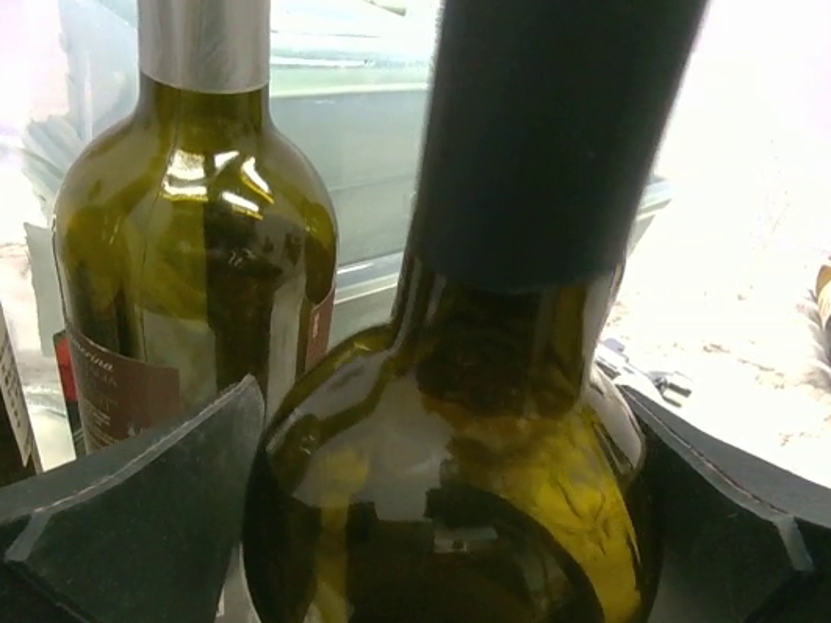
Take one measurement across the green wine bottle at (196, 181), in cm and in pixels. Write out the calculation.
True size ≈ 6.4 cm
Endpoints: (58, 203), (308, 164)
Apparent size = √((308 - 58)² + (203 - 164)²) = 253 px
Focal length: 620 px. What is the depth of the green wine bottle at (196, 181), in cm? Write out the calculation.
Distance from the camera = focal length · true size / apparent size = 620 · 6.4 / 253 = 15.7 cm
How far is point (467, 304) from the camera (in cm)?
8.3
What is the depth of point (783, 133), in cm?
68.1
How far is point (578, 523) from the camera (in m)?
0.09
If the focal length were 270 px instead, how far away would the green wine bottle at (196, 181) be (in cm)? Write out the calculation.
Distance from the camera = focal length · true size / apparent size = 270 · 6.4 / 253 = 6.8 cm
